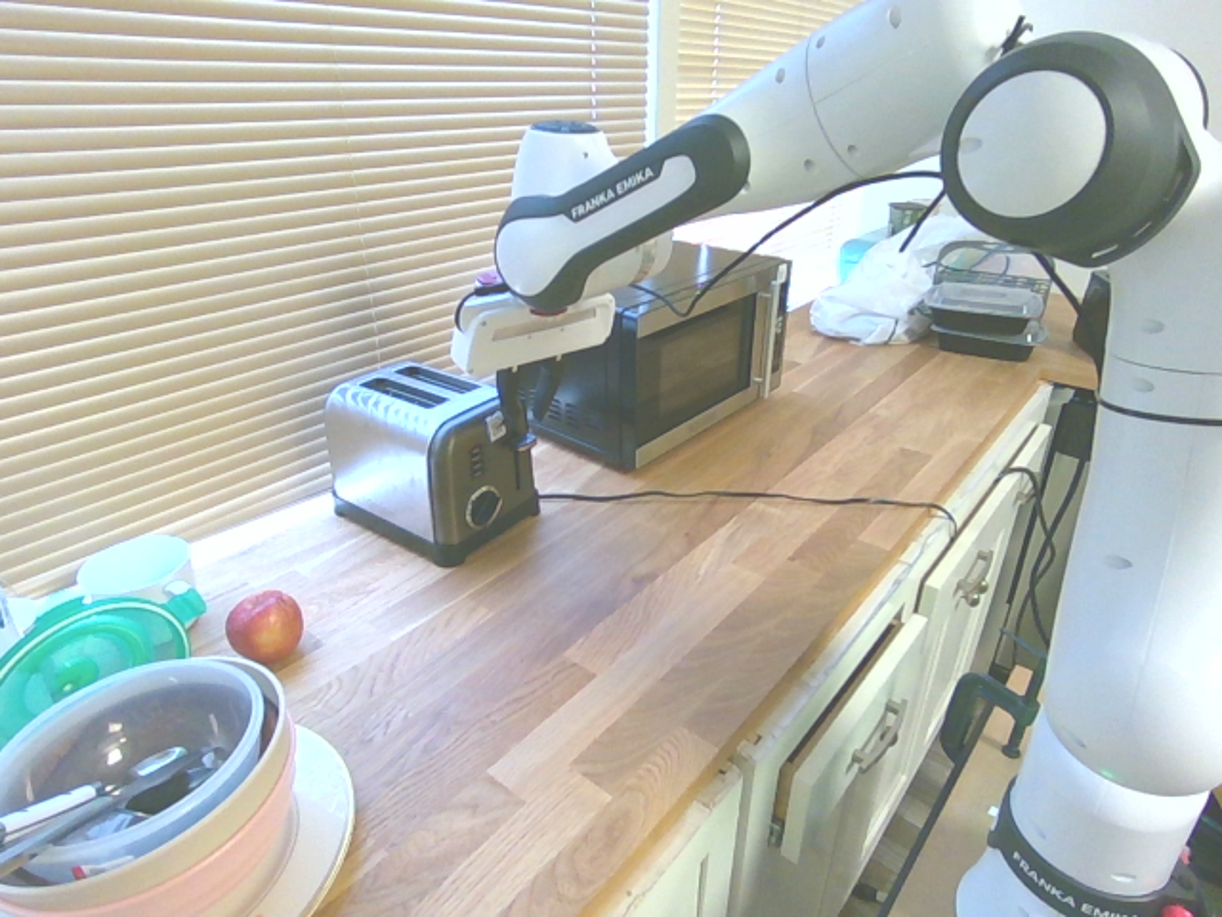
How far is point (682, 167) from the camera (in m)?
0.550
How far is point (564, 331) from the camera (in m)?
0.872
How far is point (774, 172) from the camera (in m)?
0.540
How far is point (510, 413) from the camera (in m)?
0.906
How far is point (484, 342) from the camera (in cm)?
80.6
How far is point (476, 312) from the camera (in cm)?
78.7
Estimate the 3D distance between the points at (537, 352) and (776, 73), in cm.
41.5
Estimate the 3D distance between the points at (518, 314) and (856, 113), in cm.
41.3
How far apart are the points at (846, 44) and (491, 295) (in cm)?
41.9
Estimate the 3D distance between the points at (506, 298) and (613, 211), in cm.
24.6
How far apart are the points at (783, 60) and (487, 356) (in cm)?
41.7
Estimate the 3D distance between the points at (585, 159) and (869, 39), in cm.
29.9
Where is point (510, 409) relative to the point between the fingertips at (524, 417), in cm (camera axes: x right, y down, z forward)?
-1.1, -0.7, -4.0
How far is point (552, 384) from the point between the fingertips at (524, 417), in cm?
5.6
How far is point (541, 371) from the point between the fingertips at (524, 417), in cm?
6.1
